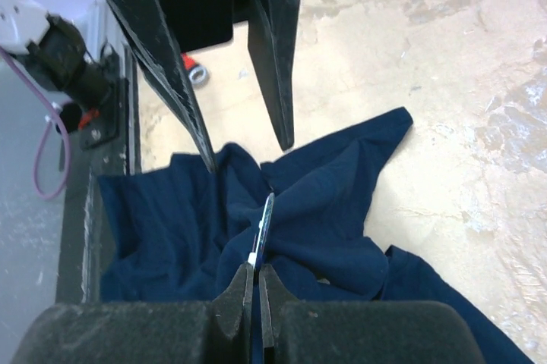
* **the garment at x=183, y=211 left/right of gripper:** left
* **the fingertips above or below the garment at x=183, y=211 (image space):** below
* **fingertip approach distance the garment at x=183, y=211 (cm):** 19.8
